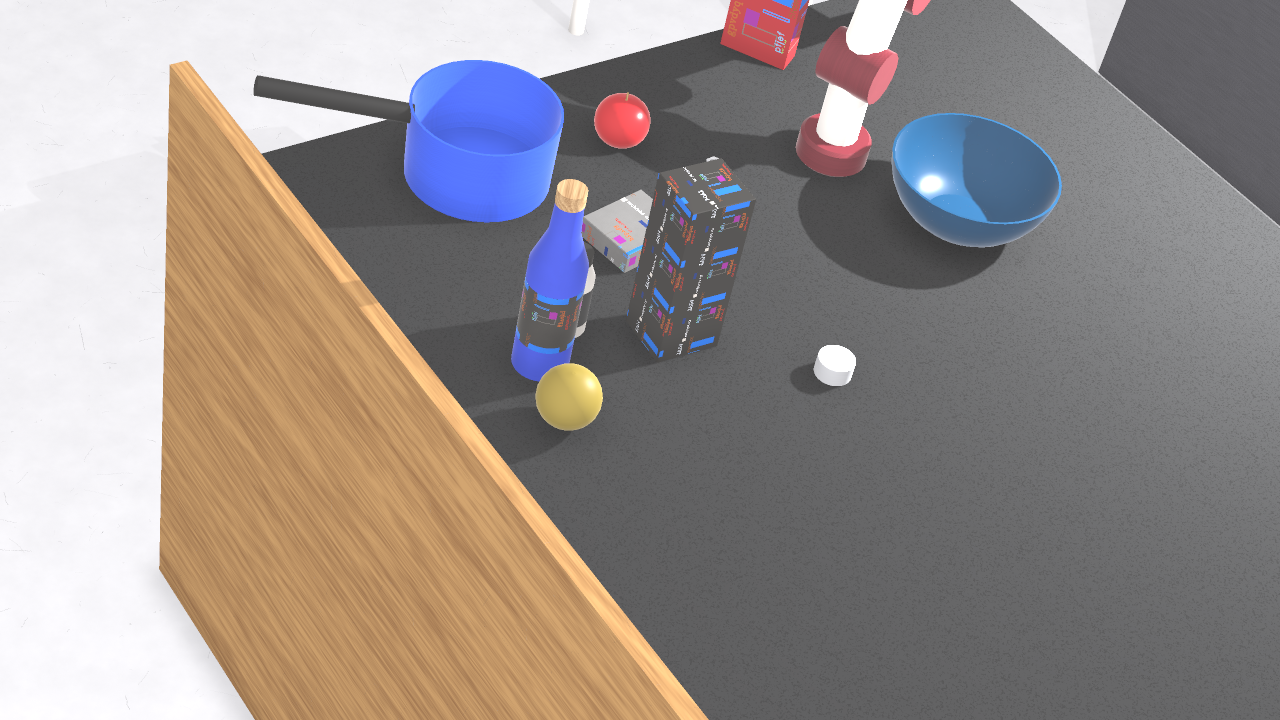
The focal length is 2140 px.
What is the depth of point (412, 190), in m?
2.357
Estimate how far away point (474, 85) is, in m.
2.410
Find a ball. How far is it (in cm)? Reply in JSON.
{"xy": [569, 396], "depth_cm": 208.6}
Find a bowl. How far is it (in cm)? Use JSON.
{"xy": [973, 179], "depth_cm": 252.1}
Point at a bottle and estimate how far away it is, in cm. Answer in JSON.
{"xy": [553, 288], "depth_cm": 208.8}
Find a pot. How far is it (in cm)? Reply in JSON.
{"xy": [466, 121], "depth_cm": 244.3}
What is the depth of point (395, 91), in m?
3.573
